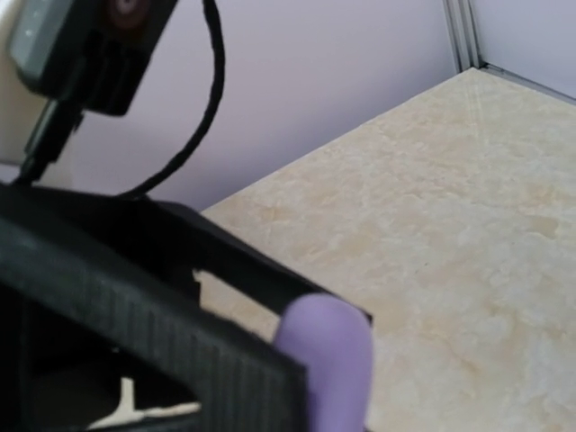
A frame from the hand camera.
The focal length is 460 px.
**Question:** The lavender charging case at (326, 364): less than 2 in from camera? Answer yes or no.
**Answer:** no

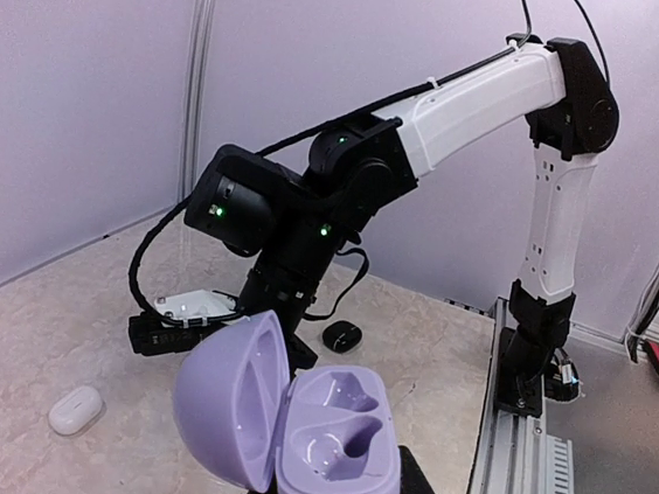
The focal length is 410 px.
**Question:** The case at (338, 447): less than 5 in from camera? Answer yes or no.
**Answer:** yes

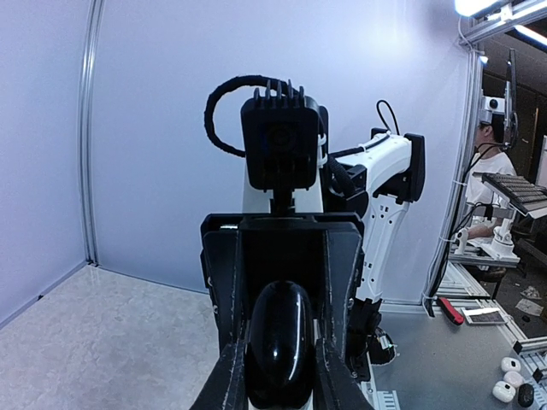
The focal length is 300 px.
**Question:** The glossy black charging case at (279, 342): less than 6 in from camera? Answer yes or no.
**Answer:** yes

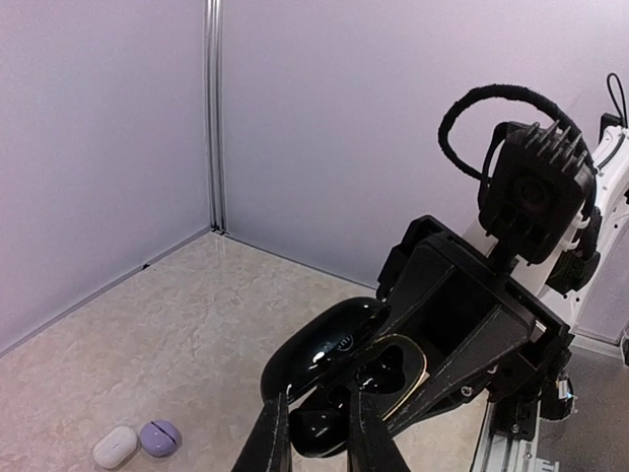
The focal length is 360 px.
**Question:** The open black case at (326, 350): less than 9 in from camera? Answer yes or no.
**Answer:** yes

